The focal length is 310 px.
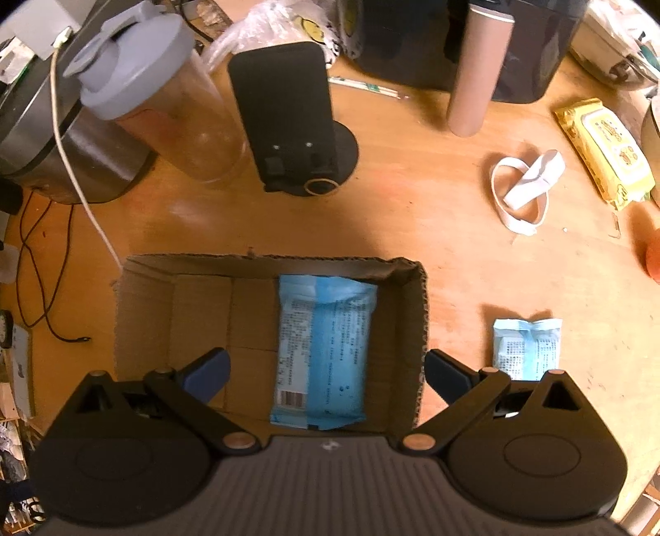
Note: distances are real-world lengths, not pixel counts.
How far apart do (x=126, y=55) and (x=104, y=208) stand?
263 mm

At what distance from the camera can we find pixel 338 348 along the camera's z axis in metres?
0.23

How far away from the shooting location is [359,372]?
0.23 m

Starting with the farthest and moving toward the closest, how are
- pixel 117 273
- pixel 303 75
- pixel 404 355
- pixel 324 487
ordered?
pixel 117 273 → pixel 404 355 → pixel 303 75 → pixel 324 487

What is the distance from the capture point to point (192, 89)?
171 millimetres

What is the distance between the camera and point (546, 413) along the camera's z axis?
5.6 centimetres

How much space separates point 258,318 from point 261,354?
0.103 ft

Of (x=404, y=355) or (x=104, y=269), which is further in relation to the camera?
(x=104, y=269)

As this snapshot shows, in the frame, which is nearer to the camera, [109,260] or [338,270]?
[338,270]

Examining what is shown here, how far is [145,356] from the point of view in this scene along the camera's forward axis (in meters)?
0.23

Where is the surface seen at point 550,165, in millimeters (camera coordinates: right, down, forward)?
(213, -109, 221)

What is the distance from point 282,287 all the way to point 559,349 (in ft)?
0.86

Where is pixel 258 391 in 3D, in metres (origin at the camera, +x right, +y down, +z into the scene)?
(-0.061, 0.098, 0.250)

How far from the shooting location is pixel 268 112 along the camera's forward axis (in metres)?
0.19

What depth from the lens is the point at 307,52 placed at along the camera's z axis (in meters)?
0.15

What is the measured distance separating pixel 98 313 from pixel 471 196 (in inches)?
16.84

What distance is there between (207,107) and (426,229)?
0.686 feet

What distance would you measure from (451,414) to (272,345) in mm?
206

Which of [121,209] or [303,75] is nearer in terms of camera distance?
[303,75]

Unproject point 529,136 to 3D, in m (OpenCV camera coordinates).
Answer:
(0.220, -0.157, 0.256)

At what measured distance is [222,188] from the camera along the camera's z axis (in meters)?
0.29

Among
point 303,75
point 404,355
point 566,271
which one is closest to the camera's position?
point 303,75

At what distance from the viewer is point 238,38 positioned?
0.22 m
